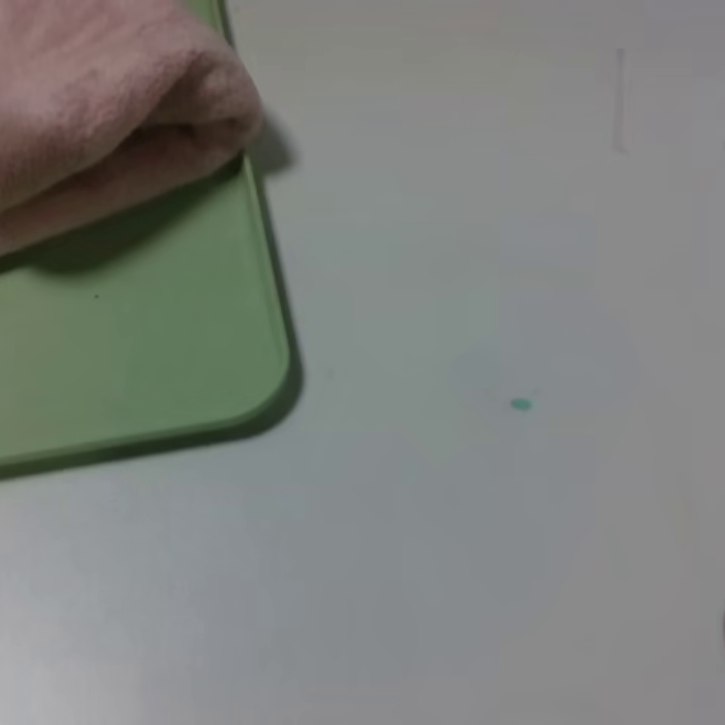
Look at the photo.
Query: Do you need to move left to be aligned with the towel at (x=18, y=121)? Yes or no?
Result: Yes
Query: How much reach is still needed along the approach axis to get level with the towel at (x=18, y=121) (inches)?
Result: About 12.1 inches
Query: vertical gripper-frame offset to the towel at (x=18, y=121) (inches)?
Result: 0.7 inches up
